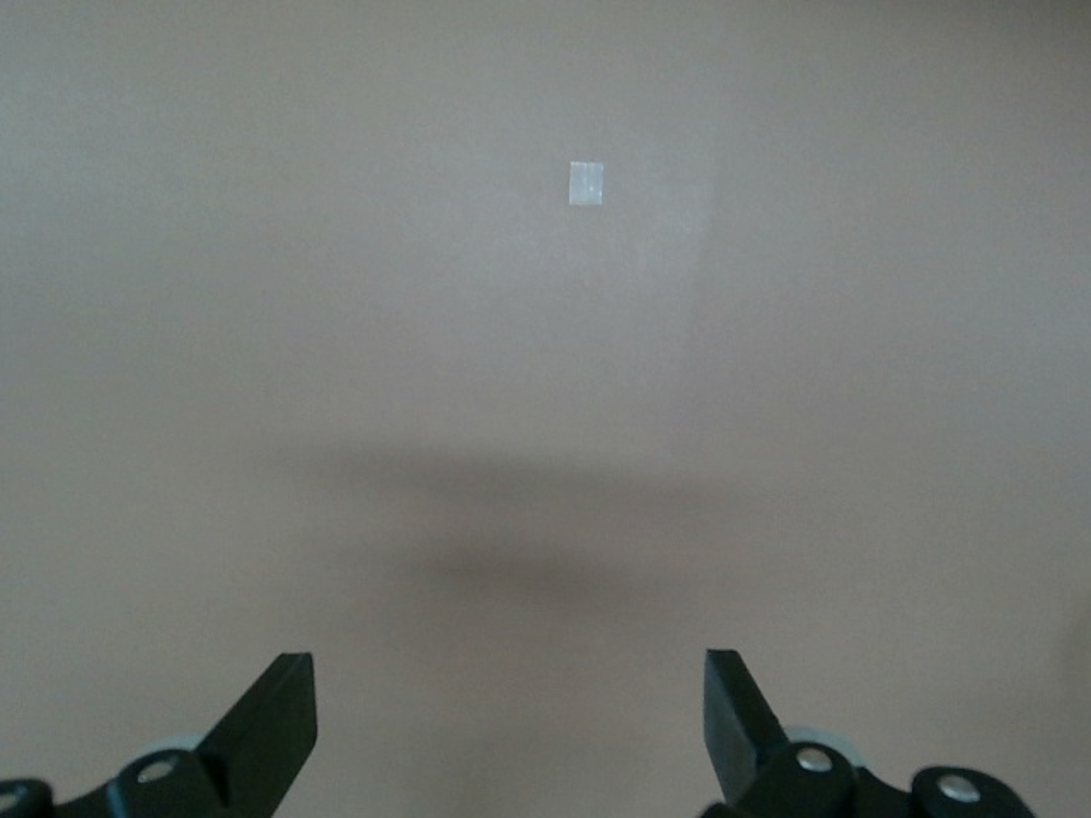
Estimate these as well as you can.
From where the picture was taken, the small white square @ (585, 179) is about 48 centimeters away.
